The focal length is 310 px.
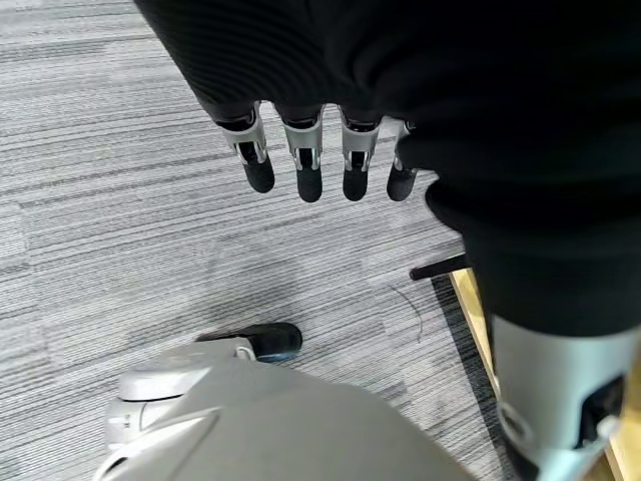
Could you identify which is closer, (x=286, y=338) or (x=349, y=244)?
(x=286, y=338)

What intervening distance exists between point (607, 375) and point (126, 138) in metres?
0.709

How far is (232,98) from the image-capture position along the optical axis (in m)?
0.090

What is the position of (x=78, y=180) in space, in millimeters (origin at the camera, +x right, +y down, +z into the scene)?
(-430, -134, 544)

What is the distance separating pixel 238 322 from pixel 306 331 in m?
0.124

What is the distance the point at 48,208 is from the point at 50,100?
0.207 m

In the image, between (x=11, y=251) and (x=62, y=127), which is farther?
(x=62, y=127)

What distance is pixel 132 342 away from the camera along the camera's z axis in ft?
1.686

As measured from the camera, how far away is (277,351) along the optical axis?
0.538 metres

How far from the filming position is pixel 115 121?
1.900 ft

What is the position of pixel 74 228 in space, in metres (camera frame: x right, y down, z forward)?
(-0.423, -0.050, 0.527)

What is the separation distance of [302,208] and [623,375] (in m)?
0.588

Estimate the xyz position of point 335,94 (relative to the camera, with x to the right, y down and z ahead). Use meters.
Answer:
(0.002, -0.044, 0.084)

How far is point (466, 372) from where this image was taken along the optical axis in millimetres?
644

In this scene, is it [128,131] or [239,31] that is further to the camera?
[128,131]

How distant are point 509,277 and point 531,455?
5.4 cm

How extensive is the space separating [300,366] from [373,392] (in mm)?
148

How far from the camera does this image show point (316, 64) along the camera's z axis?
73mm

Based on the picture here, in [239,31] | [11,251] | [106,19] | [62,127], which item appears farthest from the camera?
[106,19]

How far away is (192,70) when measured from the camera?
3.18 inches

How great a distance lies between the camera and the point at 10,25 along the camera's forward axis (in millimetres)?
570

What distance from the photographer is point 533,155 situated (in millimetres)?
49

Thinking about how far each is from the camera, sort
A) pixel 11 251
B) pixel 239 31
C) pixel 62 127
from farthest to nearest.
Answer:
pixel 62 127, pixel 11 251, pixel 239 31
